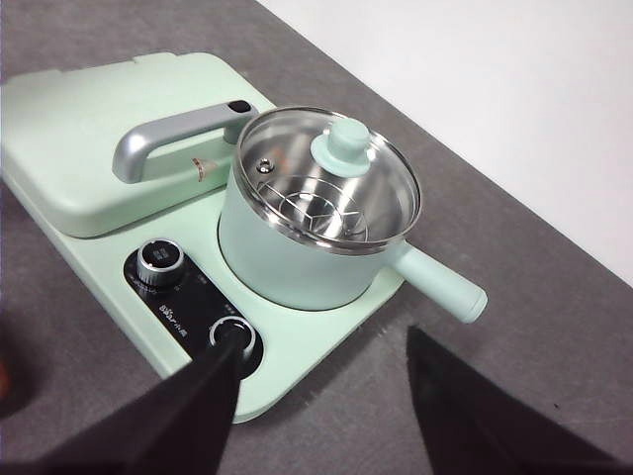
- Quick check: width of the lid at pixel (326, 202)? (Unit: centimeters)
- 10.0 centimeters wide.
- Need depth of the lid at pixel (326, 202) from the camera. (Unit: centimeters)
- Depth: 40.4 centimeters.
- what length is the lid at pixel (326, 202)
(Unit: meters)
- I'd put the lid at pixel (326, 202) at 0.150 meters.
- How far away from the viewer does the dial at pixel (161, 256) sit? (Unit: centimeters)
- Looks like 33.6 centimeters.
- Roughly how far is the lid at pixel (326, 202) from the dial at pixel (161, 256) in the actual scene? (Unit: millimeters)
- It's about 149 millimeters.
